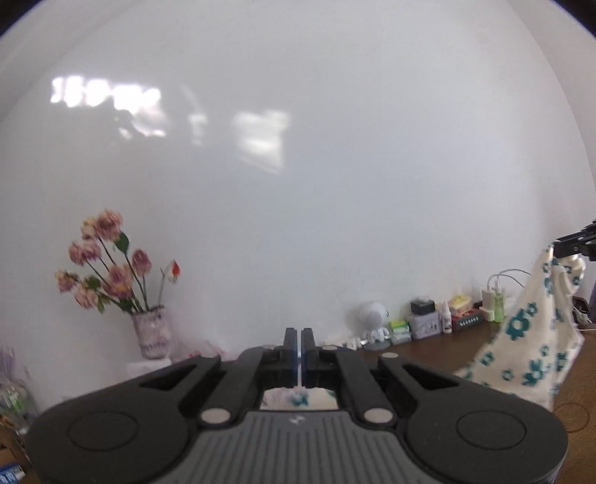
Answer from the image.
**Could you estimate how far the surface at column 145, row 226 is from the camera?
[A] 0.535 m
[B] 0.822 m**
[B]

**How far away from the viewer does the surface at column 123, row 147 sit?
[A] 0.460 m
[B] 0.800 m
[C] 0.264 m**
[B]

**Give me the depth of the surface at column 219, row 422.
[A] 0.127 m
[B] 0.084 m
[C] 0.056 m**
[C]

